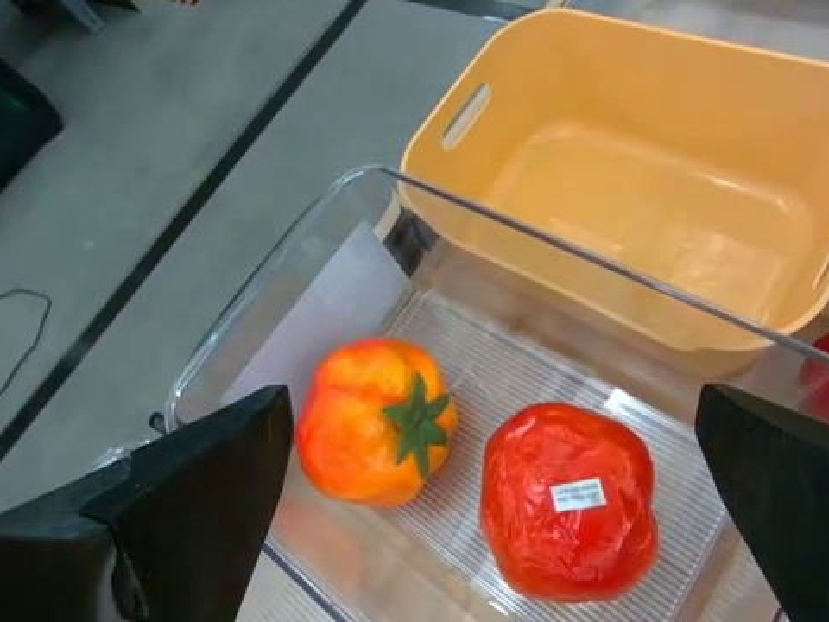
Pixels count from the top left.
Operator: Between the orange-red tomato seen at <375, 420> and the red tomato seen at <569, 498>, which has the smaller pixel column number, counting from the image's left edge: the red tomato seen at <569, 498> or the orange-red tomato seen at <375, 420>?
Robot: the orange-red tomato
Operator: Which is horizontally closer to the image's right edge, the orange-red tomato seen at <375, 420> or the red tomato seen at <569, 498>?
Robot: the red tomato
